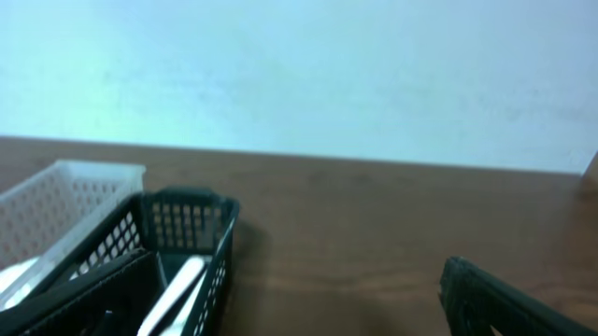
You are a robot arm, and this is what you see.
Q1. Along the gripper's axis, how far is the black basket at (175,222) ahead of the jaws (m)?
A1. 0.223

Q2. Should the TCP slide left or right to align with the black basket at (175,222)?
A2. left

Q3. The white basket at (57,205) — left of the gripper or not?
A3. yes

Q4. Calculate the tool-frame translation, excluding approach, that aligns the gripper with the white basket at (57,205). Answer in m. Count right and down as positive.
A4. [-0.306, 0.133]

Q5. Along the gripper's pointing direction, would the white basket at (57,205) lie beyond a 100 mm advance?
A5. yes

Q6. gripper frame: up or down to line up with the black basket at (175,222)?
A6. down

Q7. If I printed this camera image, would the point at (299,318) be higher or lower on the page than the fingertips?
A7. lower

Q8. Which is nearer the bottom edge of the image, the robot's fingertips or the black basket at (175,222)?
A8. the robot's fingertips

